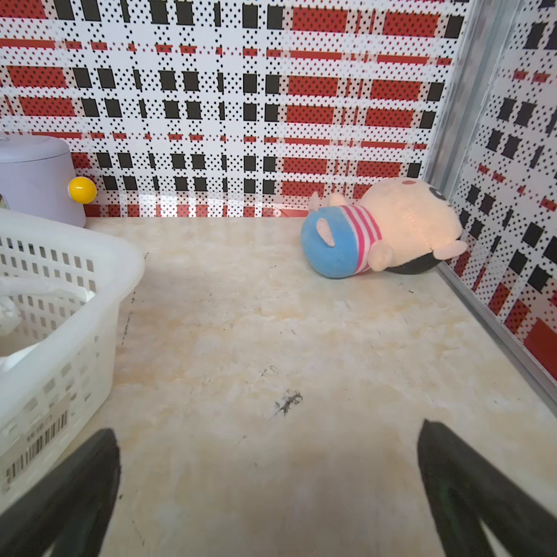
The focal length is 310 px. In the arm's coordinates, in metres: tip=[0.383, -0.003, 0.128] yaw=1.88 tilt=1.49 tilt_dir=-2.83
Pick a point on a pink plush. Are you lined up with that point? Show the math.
Pink plush: at (382, 228)
Going straight down, the gripper lands: below the picture
Offset right in the picture ≈ 0.122 m
Offset up in the picture ≈ 0.256 m
Picture right, in the arm's axes = (cos(yaw), sin(yaw)) = (cos(1.88), sin(1.88)) = (-0.304, 0.953)
Picture up, in the arm's axes = (-sin(yaw), cos(yaw)) = (-0.953, -0.304)
Move = offset right × picture right + offset up × picture up = 0.122 × (-0.304, 0.953) + 0.256 × (-0.953, -0.304) = (-0.281, 0.038) m
Target = tip + move = (0.383, -0.003) + (-0.281, 0.038) = (0.102, 0.035) m
Length of the move = √((-0.281)² + 0.038²) = 0.284 m
Lined up (within 0.02 m)? 0.284 ≥ 0.02, so no
